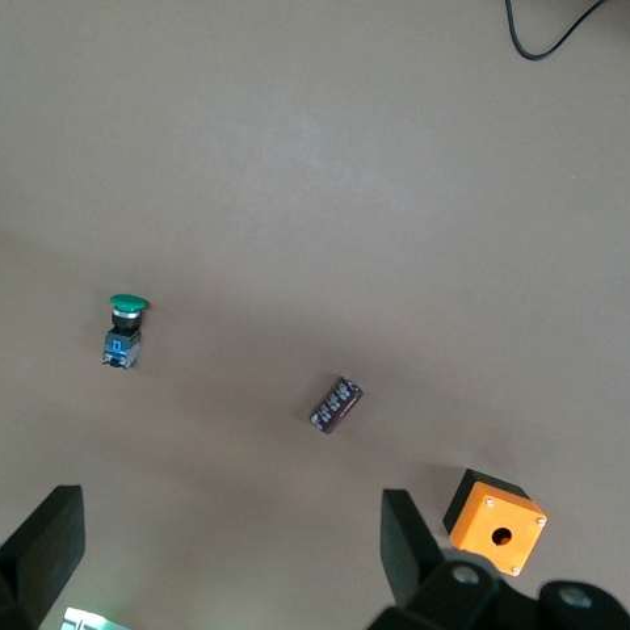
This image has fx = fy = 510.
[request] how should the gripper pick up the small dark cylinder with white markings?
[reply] close the jaws gently across its narrow sides so it doesn't roll or get crushed.
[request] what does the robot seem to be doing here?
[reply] probably picking up small electrical parts
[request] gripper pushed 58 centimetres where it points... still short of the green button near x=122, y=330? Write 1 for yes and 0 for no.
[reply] 0
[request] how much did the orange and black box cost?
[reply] can't tell, since the photo doesn't show any price for it.
